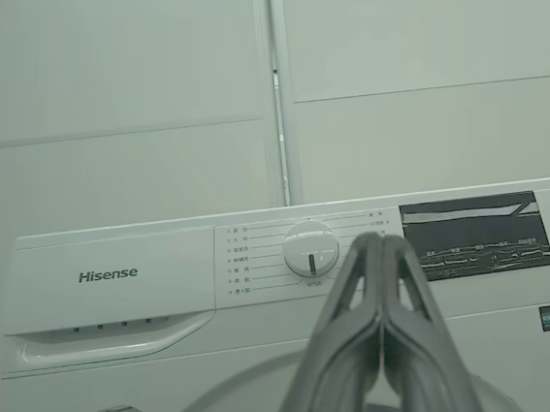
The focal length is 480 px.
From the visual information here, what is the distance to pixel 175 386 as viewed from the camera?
442 millimetres

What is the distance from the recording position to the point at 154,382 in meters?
0.445

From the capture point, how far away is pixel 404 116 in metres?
0.897

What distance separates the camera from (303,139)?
0.930 metres

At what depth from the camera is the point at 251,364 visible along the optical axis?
436 millimetres

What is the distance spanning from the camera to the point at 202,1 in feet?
3.295

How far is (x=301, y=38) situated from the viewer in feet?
3.110

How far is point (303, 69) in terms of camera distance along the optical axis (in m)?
0.940

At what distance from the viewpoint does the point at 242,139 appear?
0.959 metres
